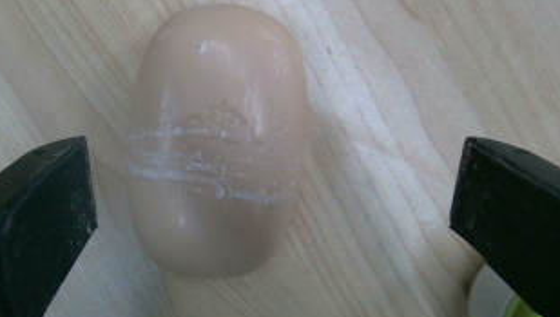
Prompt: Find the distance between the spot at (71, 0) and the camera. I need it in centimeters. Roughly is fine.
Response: Somewhere near 13 centimeters.

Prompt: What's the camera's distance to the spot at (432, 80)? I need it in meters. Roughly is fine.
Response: Somewhere near 0.15 meters.

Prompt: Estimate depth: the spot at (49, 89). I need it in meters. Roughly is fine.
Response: It's roughly 0.14 meters from the lens.

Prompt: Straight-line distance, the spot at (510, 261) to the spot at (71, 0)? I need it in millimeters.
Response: Best guess: 152 millimeters.

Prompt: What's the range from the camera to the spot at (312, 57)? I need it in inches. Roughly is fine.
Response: It's roughly 6 inches from the lens.

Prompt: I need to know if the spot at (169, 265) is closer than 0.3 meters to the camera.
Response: Yes.

